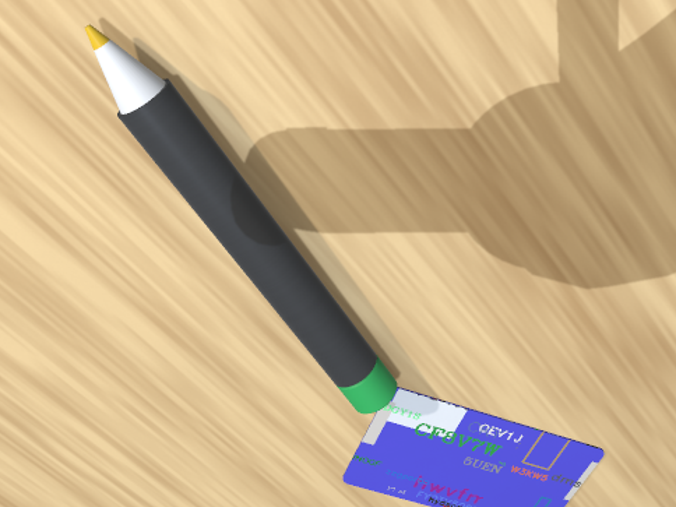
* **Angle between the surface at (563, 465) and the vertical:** 90 deg
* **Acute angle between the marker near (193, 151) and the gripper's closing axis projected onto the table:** 62 deg
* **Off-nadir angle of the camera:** 35 deg
